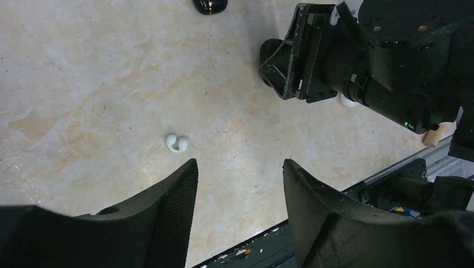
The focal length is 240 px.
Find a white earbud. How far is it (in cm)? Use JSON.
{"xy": [183, 142], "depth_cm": 30.8}
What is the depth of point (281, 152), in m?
0.384
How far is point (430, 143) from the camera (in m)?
0.524
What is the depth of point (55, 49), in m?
0.254
